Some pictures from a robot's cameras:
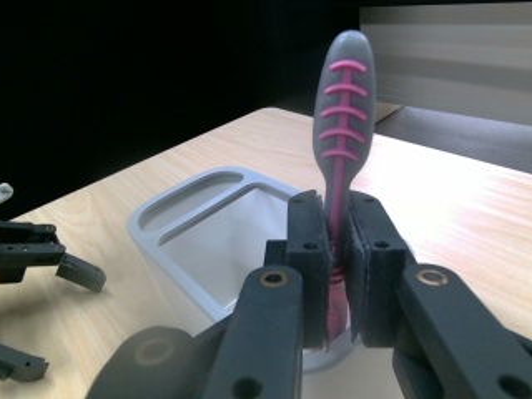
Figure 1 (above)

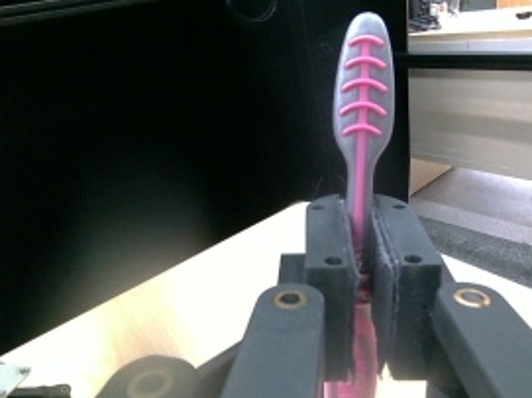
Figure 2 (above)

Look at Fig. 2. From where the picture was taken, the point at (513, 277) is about 137.3 centimetres away.
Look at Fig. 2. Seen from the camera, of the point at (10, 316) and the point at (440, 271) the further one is the point at (10, 316).
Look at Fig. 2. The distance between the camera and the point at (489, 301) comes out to 6.5 centimetres.
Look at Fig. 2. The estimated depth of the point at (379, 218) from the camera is 9.4 centimetres.
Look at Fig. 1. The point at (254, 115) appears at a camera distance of 63.8 centimetres.
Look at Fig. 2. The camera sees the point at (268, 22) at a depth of 137.8 centimetres.
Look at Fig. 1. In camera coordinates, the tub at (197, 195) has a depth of 23.5 centimetres.
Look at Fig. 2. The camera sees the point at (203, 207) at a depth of 138.4 centimetres.
